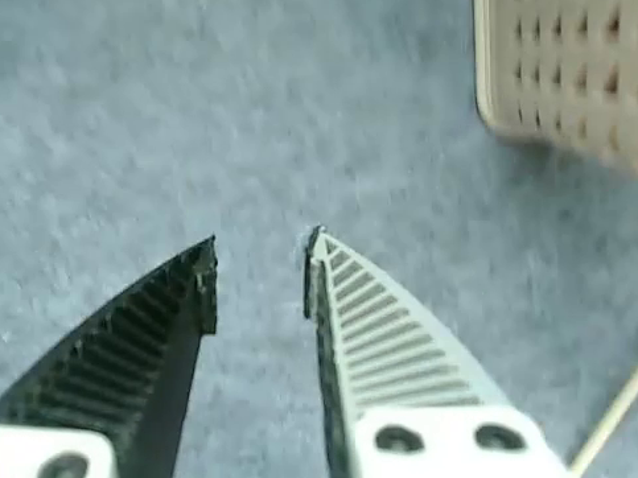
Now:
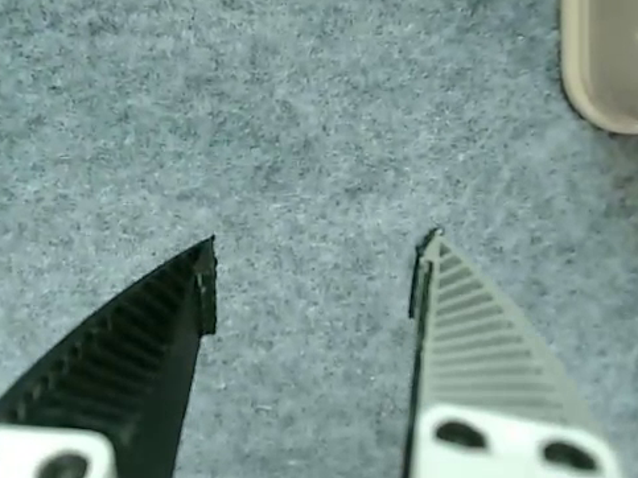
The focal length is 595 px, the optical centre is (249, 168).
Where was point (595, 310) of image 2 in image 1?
[499, 251]
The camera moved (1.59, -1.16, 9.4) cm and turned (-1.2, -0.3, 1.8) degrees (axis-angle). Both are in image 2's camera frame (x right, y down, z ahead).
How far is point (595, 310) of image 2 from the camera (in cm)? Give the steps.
Match in image 1: (499, 251)
Lens distortion: small
Without the rotation = (499, 251) rotated by (1.2, 0.3, -1.8) degrees = (504, 231)
Shift in x = 504 - 595 = -91 px
Pixels from centre = 504 - 249 = 255 px
Depth = (focal length * move right - pixels from centre * move ahead) / shift = (595 * 1.59 - 255 * 9.4) / (-91) = (946.05 - 2397) / (-91) = -1450.95 / (-91) = 15.9 cm
